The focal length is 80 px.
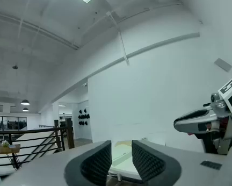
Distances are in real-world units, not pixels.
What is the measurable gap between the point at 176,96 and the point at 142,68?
644 mm

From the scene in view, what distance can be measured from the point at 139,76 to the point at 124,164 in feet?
3.751

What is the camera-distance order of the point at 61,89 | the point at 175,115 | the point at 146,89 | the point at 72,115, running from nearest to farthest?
the point at 175,115
the point at 146,89
the point at 61,89
the point at 72,115

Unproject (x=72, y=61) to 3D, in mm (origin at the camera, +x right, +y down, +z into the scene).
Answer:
(-1511, -1104, 2585)

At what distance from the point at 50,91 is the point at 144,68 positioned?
464.2cm

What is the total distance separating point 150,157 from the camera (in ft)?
0.200

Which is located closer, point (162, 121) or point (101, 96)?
point (162, 121)

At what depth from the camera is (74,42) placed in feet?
7.270

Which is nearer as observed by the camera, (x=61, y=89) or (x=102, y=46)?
(x=102, y=46)

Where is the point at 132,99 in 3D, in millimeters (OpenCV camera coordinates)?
(242, 93, 1219)

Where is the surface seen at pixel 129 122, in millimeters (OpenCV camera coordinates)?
(207, 447, 1169)

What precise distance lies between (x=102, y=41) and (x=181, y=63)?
5.779 feet

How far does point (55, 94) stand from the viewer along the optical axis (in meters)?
3.151

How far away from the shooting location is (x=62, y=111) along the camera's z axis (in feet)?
16.242

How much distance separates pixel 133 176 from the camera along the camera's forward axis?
42.5 cm

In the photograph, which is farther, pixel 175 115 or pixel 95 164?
pixel 175 115

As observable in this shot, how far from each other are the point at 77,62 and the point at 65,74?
81.1 cm

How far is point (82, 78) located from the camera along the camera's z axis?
78.35 inches

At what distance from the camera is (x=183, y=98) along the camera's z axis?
0.822 m

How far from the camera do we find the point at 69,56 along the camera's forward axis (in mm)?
2836

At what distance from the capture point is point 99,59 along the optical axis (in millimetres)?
1727

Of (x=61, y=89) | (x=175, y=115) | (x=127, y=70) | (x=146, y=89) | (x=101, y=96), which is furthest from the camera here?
(x=61, y=89)

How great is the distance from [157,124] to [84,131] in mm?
5503
